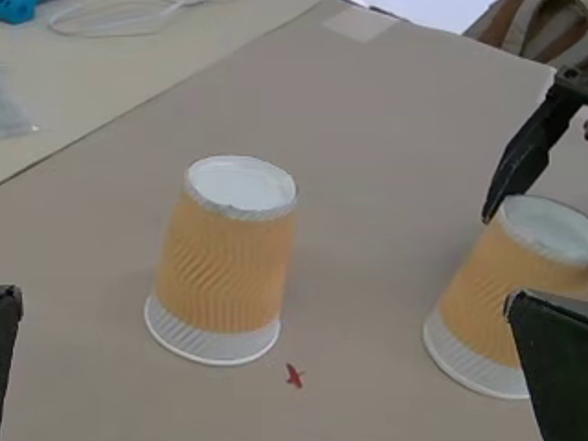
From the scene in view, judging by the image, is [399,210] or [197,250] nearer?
[197,250]

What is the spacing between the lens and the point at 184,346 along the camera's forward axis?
0.341 m

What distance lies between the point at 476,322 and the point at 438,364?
0.032m

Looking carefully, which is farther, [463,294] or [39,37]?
[39,37]

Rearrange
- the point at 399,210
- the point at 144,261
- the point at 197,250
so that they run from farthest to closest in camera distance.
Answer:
1. the point at 399,210
2. the point at 144,261
3. the point at 197,250

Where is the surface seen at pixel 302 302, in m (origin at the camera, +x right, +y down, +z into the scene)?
(0.004, 0.045, 0.400)

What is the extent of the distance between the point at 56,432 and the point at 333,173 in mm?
300

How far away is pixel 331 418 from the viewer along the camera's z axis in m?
0.334

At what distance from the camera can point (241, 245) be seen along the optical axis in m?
0.321

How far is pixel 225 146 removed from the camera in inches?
21.10

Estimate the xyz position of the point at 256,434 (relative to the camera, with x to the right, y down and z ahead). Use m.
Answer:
(-0.017, 0.094, 0.315)

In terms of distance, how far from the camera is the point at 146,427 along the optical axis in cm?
30.4

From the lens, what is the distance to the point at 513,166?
409 millimetres

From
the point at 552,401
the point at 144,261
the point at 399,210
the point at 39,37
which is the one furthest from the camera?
the point at 39,37

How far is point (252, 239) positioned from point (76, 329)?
10.1 centimetres

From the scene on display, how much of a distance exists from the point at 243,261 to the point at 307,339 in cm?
7.3

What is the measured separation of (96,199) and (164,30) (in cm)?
32.1

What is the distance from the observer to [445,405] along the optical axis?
1.178 feet

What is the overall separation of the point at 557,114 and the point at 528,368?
33.2cm

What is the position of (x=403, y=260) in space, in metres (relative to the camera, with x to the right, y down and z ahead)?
(0.065, 0.024, 0.454)

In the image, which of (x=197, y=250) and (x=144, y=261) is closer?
(x=197, y=250)

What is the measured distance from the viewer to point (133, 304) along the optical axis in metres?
0.368

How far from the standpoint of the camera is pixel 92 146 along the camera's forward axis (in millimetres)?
496
